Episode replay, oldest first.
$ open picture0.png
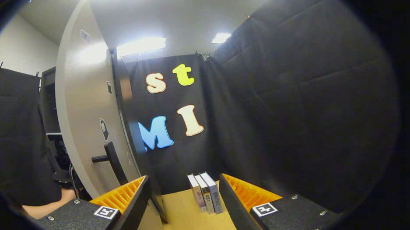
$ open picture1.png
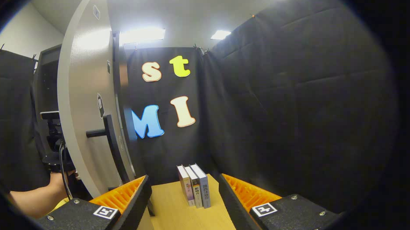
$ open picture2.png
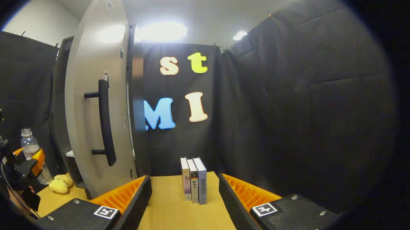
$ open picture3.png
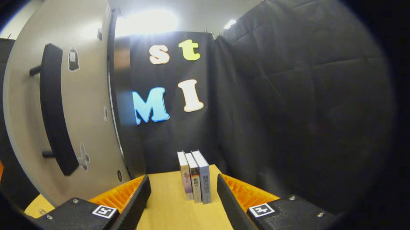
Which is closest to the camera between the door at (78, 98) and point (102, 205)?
Point (102, 205).
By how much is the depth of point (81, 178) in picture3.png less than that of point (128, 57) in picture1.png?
98.5 centimeters.
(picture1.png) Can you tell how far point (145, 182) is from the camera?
12.4 centimeters.
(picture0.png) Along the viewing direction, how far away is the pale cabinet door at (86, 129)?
15.8 centimeters.
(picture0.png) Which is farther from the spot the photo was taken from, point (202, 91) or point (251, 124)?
Point (202, 91).
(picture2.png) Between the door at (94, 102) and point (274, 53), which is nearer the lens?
The door at (94, 102).
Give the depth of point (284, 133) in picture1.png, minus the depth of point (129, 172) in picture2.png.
37.8 centimeters.
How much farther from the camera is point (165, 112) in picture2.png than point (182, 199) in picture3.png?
54.0 centimeters.
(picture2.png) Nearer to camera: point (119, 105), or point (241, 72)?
Point (119, 105).
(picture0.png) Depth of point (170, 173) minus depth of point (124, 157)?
62.1 centimeters.
